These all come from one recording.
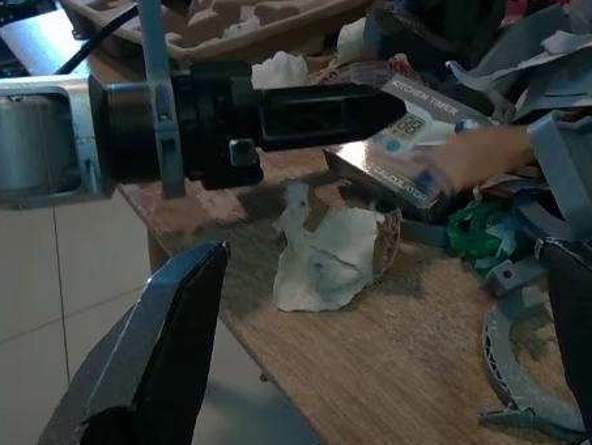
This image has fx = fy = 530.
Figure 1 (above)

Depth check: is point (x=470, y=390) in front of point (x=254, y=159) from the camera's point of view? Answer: Yes.
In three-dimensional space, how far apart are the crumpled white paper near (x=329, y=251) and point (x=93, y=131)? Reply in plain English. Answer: Between the crumpled white paper near (x=329, y=251) and point (x=93, y=131), the distance is 5 in.
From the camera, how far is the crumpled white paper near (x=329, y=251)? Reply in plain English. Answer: In this image, the depth of the crumpled white paper near (x=329, y=251) is roughly 10 in.
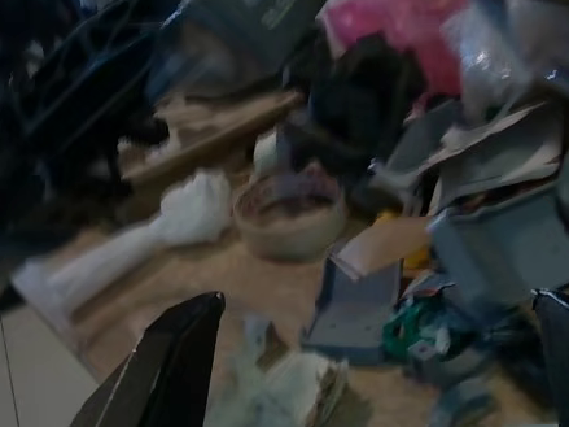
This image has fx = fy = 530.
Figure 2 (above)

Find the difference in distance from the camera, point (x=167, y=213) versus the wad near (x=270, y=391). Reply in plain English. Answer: The additional distance from the camera to point (x=167, y=213), beyond the wad near (x=270, y=391), is 5 in.
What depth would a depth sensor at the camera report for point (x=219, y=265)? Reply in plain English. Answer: The distance from the camera to point (x=219, y=265) is 14 in.
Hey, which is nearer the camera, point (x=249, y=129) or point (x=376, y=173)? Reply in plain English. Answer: Checking point (x=249, y=129) against point (x=376, y=173), the one with less depth is point (x=376, y=173).
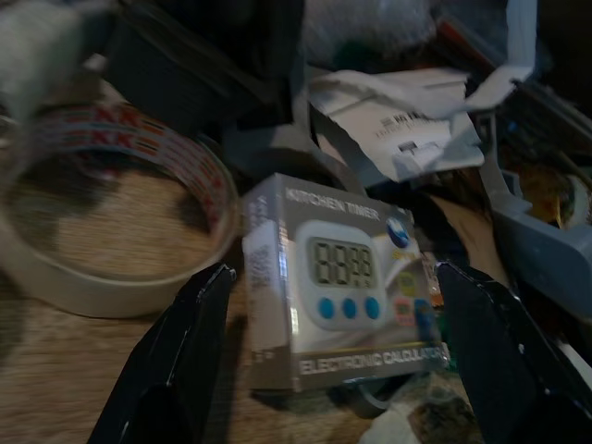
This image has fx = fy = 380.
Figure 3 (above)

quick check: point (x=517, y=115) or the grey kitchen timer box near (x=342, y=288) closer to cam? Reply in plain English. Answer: Out of point (x=517, y=115) and the grey kitchen timer box near (x=342, y=288), closest to the camera is the grey kitchen timer box near (x=342, y=288).
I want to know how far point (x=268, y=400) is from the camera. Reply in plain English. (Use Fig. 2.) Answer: Point (x=268, y=400) appears at a camera distance of 9 in.
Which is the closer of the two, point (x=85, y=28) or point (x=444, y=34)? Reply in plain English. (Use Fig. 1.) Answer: Between point (x=85, y=28) and point (x=444, y=34), the one closer to the camera is point (x=444, y=34).
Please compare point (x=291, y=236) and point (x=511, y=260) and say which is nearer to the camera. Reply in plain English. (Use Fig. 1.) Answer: For point (x=291, y=236) versus point (x=511, y=260), closer to the camera is point (x=511, y=260).
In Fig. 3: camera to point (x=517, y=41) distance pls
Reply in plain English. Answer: By my estimate, point (x=517, y=41) is 8 in from the camera.
